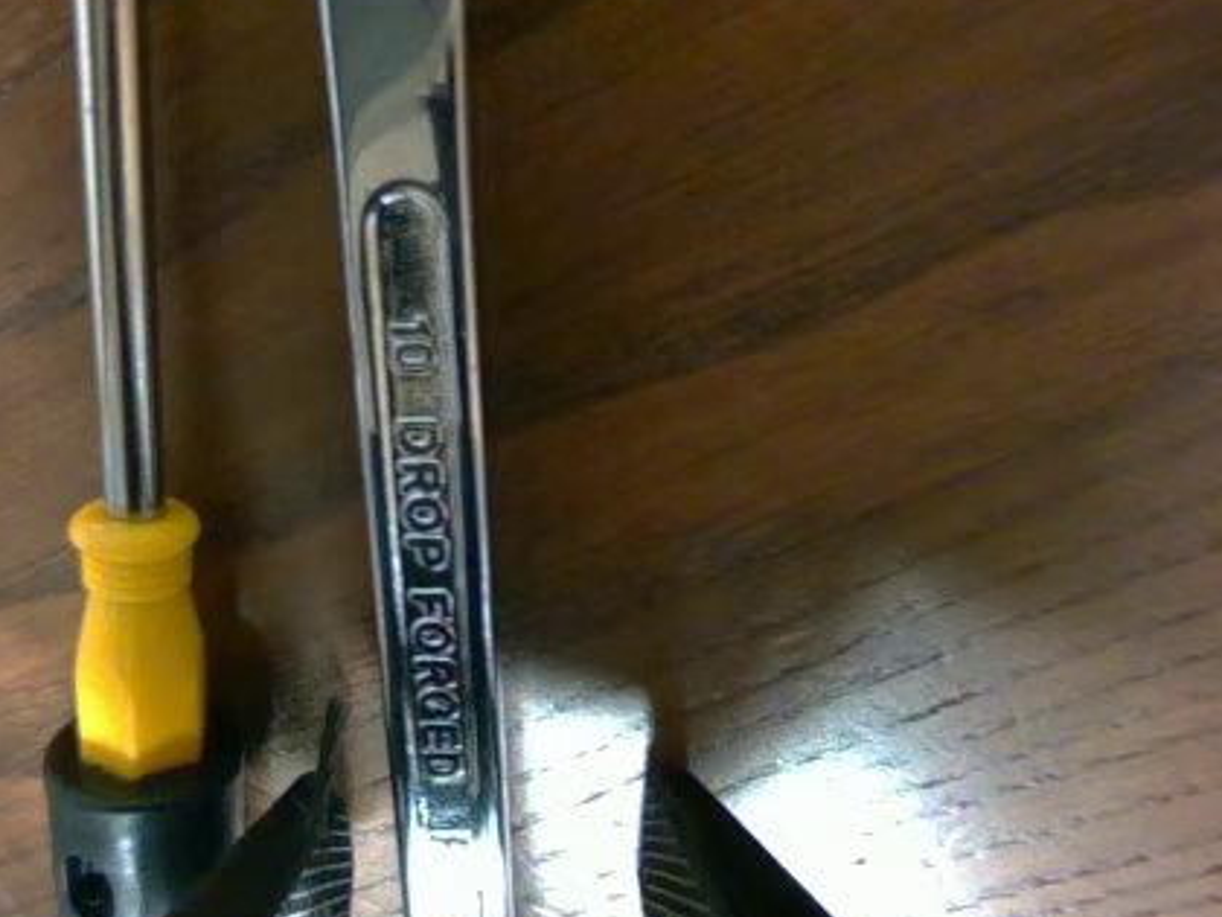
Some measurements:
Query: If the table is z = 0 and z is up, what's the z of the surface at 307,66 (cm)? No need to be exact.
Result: 0 cm
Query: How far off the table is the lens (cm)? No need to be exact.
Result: 8 cm
